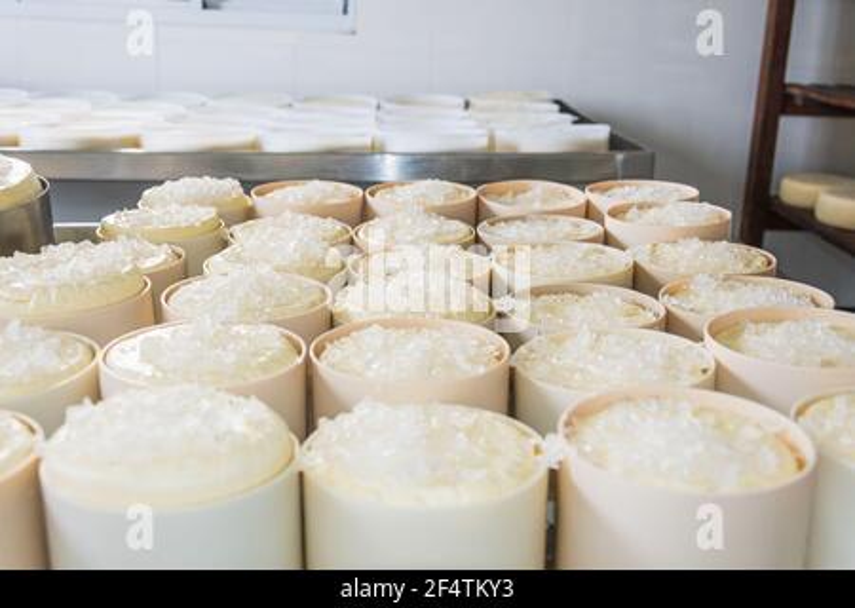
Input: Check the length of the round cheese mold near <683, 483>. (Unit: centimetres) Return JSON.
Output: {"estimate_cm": 12.0}
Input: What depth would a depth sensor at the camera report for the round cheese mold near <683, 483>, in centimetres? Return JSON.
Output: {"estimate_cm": 66.6}
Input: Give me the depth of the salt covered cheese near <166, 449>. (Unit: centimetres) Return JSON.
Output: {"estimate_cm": 66.1}
